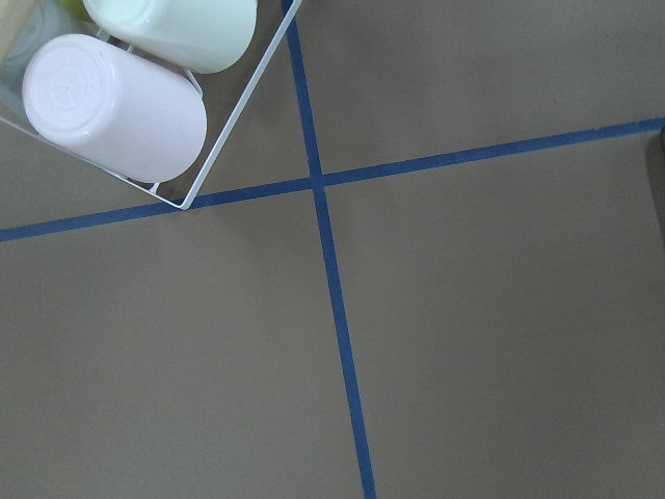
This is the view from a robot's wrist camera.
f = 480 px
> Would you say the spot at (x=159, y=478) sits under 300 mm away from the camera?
no
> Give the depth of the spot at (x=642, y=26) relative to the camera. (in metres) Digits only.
0.400
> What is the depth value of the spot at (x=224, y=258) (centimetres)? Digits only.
39.9
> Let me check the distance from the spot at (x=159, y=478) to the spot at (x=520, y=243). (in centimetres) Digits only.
35.0
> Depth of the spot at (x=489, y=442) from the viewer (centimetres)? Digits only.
38.9
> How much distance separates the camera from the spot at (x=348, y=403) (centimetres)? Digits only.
39.2
